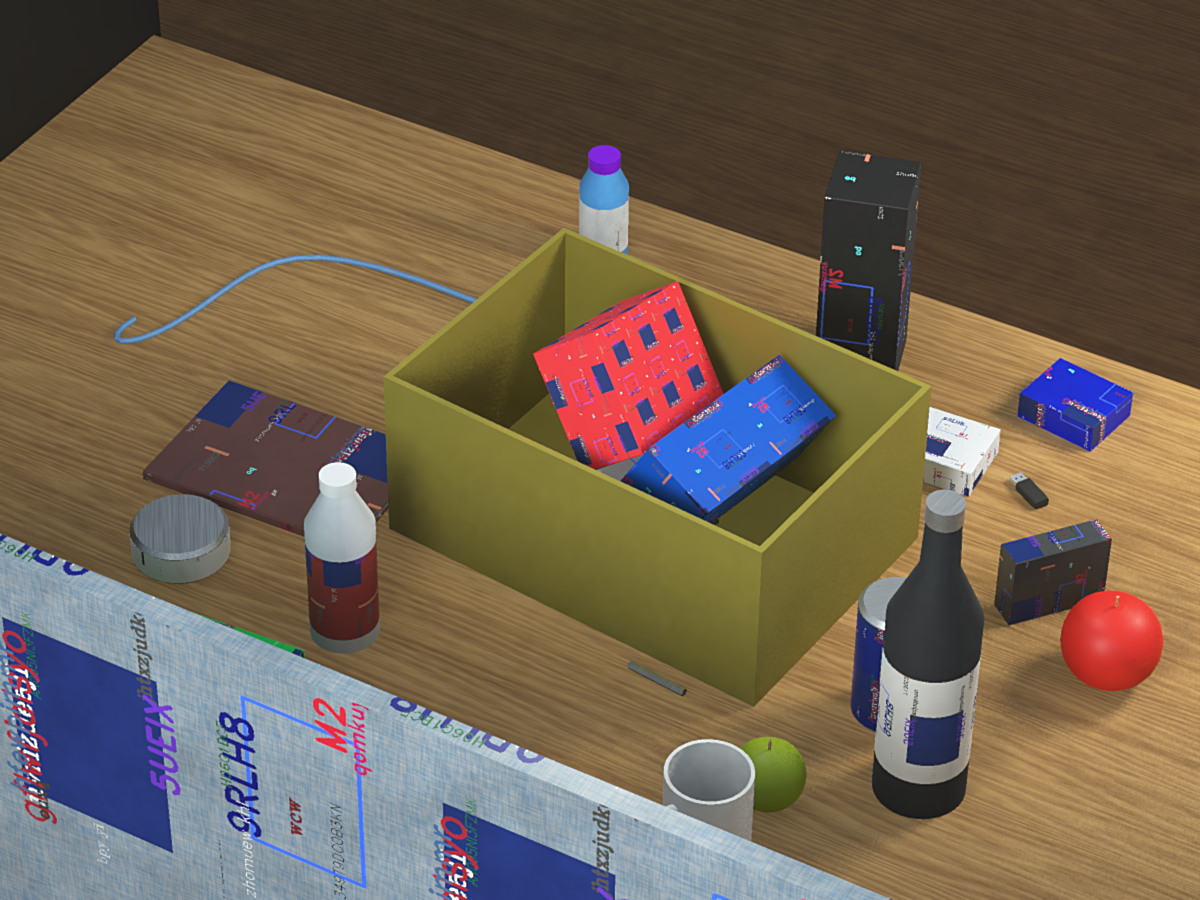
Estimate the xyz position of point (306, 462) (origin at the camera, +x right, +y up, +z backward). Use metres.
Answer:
(-0.260, -0.011, -3.152)

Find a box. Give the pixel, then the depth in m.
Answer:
(733, 443), 2.966 m

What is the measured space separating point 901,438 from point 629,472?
0.234 meters

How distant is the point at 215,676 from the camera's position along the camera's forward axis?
100.58 inches

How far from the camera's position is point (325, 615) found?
2.954 metres

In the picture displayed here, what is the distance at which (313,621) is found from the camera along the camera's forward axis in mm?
2972

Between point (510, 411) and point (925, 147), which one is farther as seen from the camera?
point (925, 147)

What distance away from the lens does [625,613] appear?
2.968 metres

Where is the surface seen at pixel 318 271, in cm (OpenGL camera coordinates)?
(-26.7, 17.0, -338.2)

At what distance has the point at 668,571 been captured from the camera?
9.532 feet

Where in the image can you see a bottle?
[341, 564]

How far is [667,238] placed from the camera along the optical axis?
3.428 meters

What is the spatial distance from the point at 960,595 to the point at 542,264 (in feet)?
1.970

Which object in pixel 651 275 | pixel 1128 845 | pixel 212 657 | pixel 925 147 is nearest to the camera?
pixel 212 657

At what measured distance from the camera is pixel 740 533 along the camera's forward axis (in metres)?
3.095

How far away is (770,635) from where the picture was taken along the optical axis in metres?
2.905

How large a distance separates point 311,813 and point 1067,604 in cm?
75.7

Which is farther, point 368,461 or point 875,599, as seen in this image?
point 368,461

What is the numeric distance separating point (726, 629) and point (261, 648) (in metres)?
0.505
